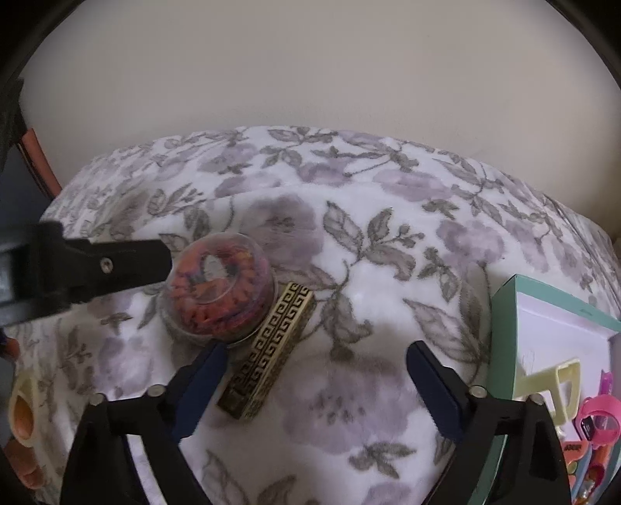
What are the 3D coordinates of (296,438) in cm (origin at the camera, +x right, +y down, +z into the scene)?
(-1.0, 8.7, 10.5)

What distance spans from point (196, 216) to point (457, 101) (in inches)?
12.82

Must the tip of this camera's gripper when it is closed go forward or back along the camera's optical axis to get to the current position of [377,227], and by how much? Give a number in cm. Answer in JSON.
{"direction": "forward", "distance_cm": 4.6}

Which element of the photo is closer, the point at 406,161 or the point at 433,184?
the point at 433,184

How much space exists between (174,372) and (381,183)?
0.740ft

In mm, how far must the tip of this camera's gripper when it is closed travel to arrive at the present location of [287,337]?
20

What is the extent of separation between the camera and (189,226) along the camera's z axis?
0.620 ft

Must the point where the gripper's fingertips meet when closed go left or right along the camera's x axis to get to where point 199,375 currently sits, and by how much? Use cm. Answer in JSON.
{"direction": "left", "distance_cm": 4.6}

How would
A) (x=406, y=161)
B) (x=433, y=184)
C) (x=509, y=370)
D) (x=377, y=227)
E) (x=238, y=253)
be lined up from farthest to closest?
1. (x=406, y=161)
2. (x=433, y=184)
3. (x=377, y=227)
4. (x=238, y=253)
5. (x=509, y=370)

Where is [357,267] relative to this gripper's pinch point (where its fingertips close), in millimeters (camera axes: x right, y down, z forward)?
(28, -41, 29)

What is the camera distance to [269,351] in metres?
0.112

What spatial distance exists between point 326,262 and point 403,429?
0.116m

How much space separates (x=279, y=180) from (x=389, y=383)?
0.637ft

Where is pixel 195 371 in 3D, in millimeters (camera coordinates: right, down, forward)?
(-46, 38, 78)

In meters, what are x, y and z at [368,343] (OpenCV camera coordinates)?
(0.031, 0.040, 0.131)

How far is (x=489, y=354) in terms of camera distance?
0.119 meters

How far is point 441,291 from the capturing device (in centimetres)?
14.5

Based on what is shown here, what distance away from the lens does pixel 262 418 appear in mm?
111

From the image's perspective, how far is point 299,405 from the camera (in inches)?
4.52

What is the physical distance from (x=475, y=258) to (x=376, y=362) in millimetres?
115

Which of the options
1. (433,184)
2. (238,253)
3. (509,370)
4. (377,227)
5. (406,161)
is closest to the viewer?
(509,370)

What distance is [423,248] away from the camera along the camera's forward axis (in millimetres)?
163

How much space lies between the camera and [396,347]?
0.422 ft

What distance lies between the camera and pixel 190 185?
0.741 ft

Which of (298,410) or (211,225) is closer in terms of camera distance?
(298,410)

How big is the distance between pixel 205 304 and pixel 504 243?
239mm

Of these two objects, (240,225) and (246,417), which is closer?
(246,417)
